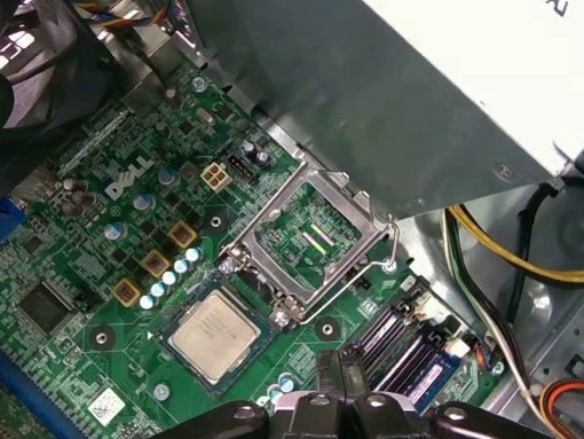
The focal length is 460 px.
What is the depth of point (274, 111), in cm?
22.5
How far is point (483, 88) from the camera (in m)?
0.091
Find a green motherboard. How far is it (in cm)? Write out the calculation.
Position in the image: (156, 189)
Endpoints: (63, 414), (294, 157)
Size in the image = √((294 - 63)² + (414 - 157)²) = 346 px
Actual size ≈ 16.1 cm
Depth = focal length · actual size / size in the image = 460 · 16.1 / 346 = 21.4 cm
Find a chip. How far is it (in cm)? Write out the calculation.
Position in the image: (41, 304)
Endpoints: (28, 292), (60, 323)
Size in the image = √((60 - 28)² + (323 - 292)²) = 45 px
Actual size ≈ 2.1 cm
Depth = focal length · actual size / size in the image = 460 · 2.1 / 45 = 21.5 cm
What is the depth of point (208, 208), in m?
0.224
